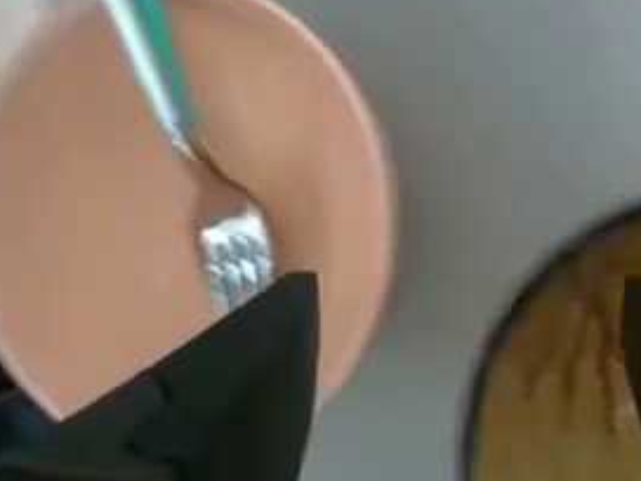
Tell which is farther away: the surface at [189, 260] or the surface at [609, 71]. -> surface at [189, 260]
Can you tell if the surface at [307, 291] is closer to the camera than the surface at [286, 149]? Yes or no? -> yes
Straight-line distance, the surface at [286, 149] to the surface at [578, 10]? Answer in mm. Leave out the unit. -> 114
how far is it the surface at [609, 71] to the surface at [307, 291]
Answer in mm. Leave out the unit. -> 190
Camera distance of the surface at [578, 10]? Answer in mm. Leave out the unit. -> 251
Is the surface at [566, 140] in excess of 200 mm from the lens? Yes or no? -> yes
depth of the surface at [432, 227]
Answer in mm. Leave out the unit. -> 281
